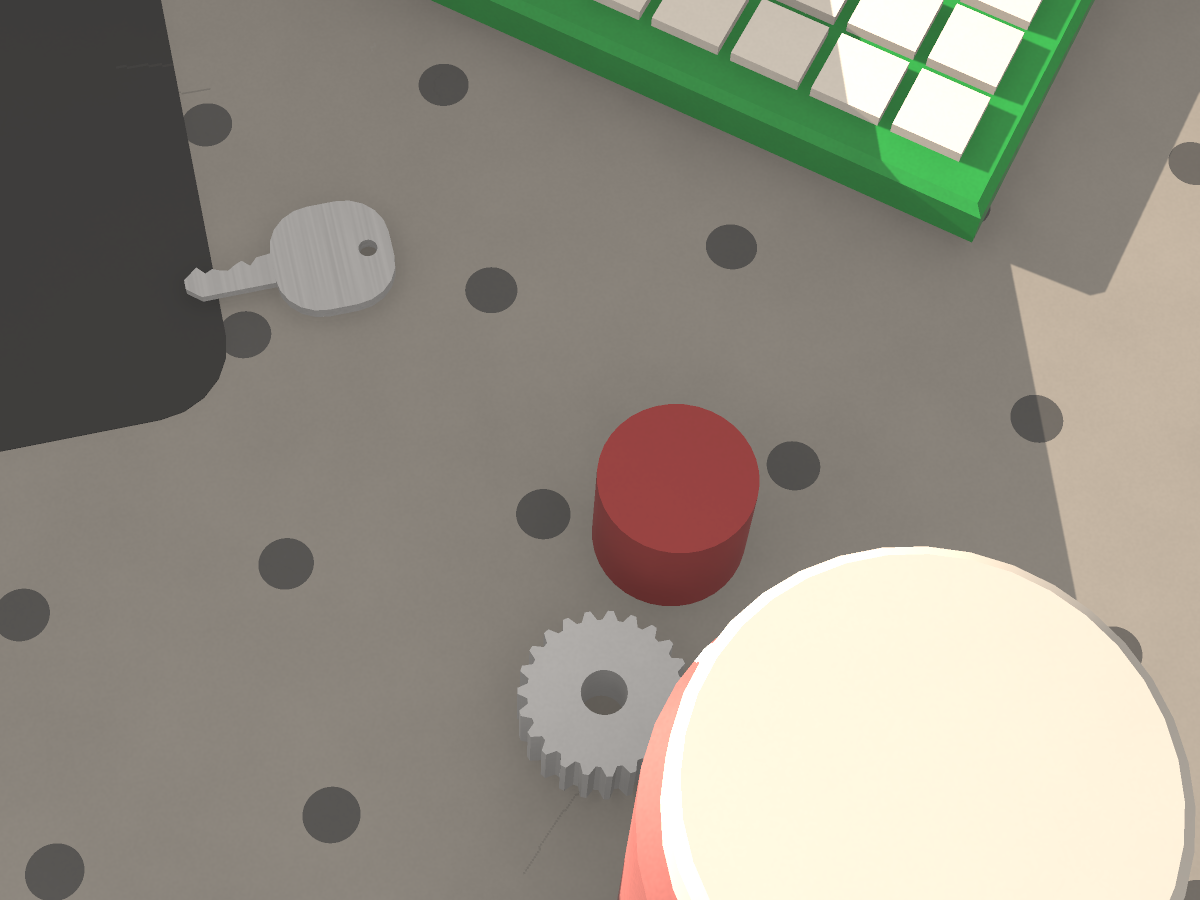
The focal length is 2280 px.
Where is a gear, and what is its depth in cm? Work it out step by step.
Pixel: (586, 675)
Edges: (558, 776), (622, 622)
Size in pixels = sqrt((622 - 558)**2 + (776 - 622)**2) = 167 px
Actual size ~ 3.2 cm
Depth = focal length * actual size / size in pixels = 2280 * 3.2 / 167 = 43.7 cm
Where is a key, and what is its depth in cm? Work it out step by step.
Pixel: (314, 262)
Edges: (186, 287), (391, 246)
Size in pixels = sqrt((391 - 186)**2 + (287 - 246)**2) = 209 px
Actual size ~ 4.4 cm
Depth = focal length * actual size / size in pixels = 2280 * 4.4 / 209 = 48.0 cm
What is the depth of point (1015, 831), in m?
0.311
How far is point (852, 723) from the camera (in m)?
0.317
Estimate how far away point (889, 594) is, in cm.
32.5
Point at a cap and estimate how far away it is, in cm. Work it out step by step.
Pixel: (673, 504)
Edges: (657, 604), (690, 405)
Size in pixels = sqrt((690 - 657)**2 + (604 - 405)**2) = 202 px
Actual size ~ 4.1 cm
Depth = focal length * actual size / size in pixels = 2280 * 4.1 / 202 = 46.3 cm
